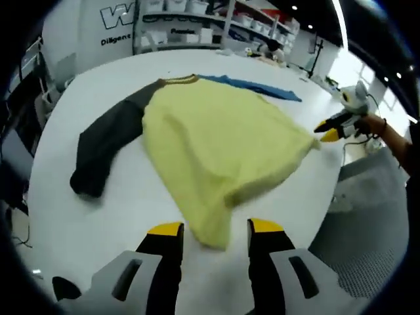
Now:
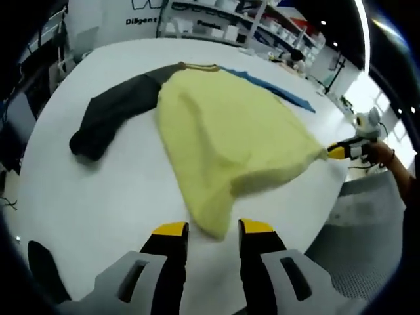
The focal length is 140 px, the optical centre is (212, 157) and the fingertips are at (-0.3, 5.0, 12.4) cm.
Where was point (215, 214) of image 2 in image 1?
[214, 228]
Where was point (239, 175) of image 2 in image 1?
[230, 191]
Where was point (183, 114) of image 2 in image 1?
[169, 136]
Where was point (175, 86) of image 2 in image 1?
[157, 107]
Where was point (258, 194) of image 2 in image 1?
[254, 200]
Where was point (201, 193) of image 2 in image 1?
[199, 210]
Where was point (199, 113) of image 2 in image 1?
[184, 132]
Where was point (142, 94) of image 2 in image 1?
[127, 122]
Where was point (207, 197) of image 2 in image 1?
[204, 213]
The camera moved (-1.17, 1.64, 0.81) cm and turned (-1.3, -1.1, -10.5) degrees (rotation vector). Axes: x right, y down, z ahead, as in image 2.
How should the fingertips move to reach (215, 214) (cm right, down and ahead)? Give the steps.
In image 1: (214, 228)
Lens distortion: too large to triangulate
Depth ≈ 13.2 cm
Right of the camera ≈ 0.3 cm
Down from the camera ≈ 5.8 cm
Offset = (right, down, depth) - fingertips = (0.3, 5.8, 13.2) - (-0.3, 5.0, 12.4) = (0.6, 0.8, 0.8) cm
Would the fingertips close on that exact spot? maybe
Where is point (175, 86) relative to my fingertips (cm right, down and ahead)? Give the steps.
In image 1: (157, 107)
Lens distortion: too large to triangulate
Depth ≈ 24.4 cm
Right of the camera ≈ -7.4 cm
Down from the camera ≈ -14.0 cm
Offset = (right, down, depth) - fingertips = (-7.4, -14.0, 24.4) - (-0.3, 5.0, 12.4) = (-7.1, -19.0, 12.0) cm
Would the fingertips close on that exact spot? no
